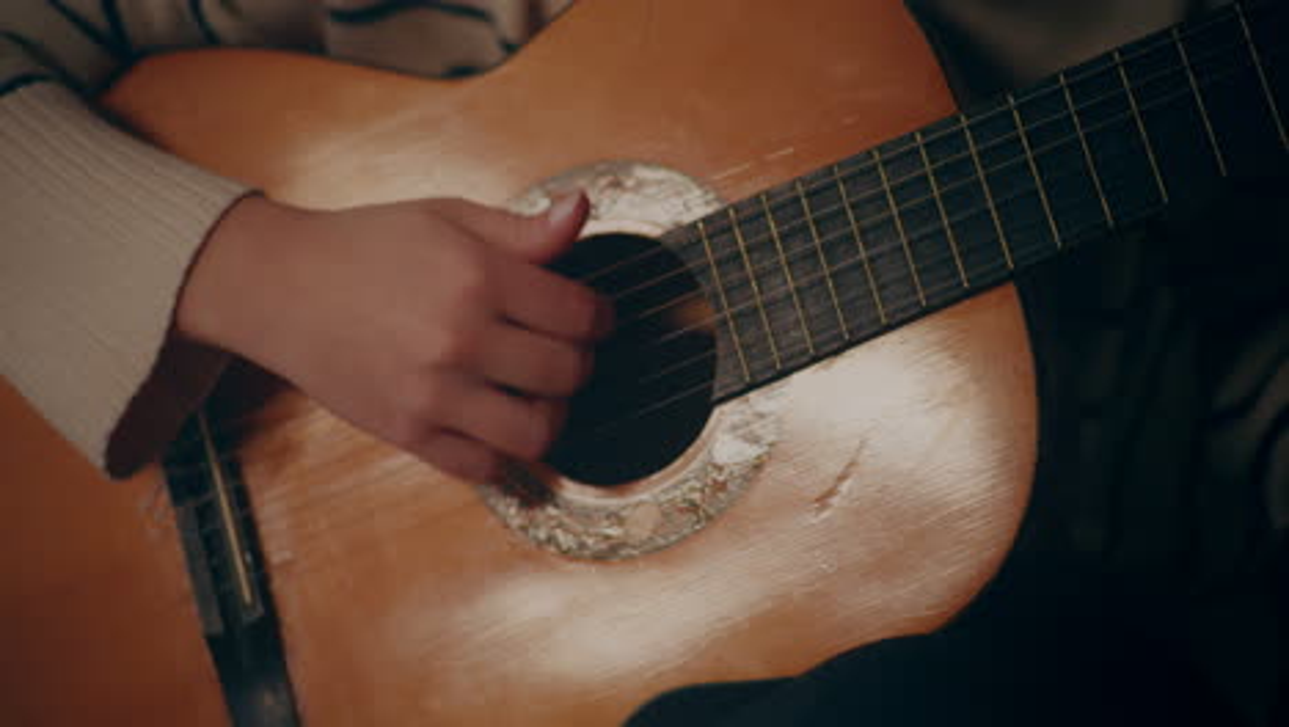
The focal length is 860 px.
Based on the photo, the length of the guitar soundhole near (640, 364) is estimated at 86 mm.
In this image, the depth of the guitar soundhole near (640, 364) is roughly 304 mm.
